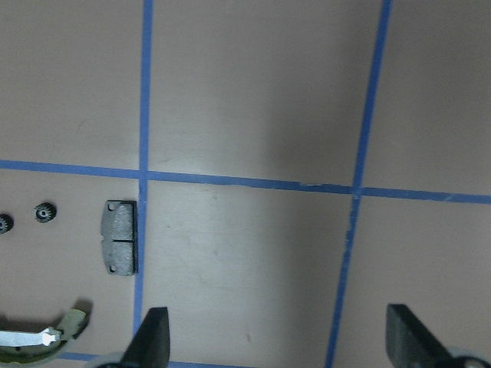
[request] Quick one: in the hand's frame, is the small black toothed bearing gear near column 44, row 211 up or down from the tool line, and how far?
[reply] up by 0.001 m
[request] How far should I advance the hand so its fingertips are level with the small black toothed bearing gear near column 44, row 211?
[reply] approx. 0.240 m
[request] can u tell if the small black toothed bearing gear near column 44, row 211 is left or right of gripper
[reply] left
